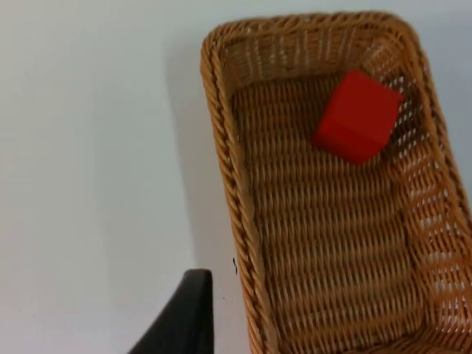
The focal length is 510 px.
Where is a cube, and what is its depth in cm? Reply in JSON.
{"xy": [357, 121], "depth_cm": 39.7}
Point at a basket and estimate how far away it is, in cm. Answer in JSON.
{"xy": [361, 258], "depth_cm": 41.8}
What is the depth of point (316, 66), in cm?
46.3
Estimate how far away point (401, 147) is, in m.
0.439
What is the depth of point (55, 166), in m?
0.424
